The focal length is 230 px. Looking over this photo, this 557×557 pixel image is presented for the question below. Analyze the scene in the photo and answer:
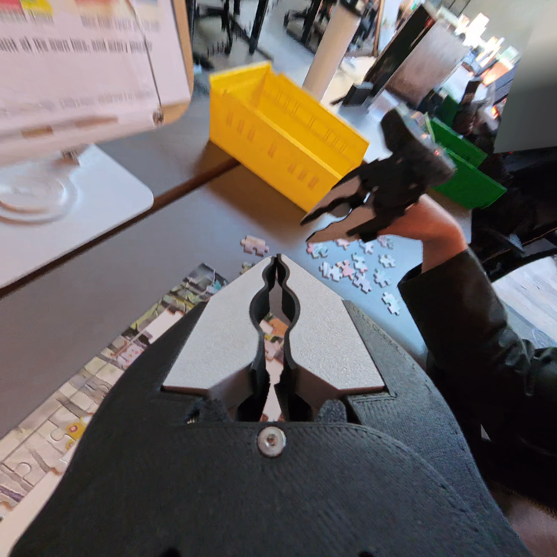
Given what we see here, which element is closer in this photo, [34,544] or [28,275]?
[34,544]

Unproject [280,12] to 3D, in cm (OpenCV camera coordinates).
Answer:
(3.8, -404.7, 355.7)

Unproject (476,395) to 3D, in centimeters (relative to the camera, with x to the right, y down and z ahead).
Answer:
(28.8, 17.1, 34.0)

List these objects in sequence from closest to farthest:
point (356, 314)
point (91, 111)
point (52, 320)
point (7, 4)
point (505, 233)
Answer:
1. point (356, 314)
2. point (7, 4)
3. point (91, 111)
4. point (52, 320)
5. point (505, 233)

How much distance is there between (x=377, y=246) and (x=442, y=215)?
214 mm

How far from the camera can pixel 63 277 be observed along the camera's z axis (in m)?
0.259

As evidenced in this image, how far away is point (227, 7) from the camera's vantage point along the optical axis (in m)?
2.195

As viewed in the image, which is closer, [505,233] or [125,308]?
[125,308]

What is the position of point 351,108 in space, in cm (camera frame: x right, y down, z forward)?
(25.6, -59.4, 81.8)

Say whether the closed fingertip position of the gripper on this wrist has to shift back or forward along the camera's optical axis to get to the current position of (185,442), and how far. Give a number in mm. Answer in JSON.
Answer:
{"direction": "back", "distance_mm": 103}

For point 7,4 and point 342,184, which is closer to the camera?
point 7,4

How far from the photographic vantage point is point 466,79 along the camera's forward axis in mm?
1410

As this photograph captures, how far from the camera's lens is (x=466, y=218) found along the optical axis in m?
0.743

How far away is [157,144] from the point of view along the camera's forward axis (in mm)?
406

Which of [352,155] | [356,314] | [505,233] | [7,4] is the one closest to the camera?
[356,314]

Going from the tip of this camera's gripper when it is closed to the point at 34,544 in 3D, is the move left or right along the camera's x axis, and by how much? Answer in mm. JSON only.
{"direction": "left", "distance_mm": 42}

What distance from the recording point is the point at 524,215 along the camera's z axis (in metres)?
0.877

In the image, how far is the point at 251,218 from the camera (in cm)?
41.2

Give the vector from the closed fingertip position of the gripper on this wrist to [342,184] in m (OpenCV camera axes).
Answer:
(0.091, -0.118, 0.177)

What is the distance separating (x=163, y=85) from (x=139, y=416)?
299 millimetres

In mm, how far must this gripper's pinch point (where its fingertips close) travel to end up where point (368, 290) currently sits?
338

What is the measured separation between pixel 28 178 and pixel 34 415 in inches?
10.65

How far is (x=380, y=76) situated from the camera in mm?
920

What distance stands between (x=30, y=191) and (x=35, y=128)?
0.159 m

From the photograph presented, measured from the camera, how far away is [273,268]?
0.411ft

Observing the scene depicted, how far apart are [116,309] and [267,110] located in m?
0.548

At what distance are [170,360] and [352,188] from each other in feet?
1.052
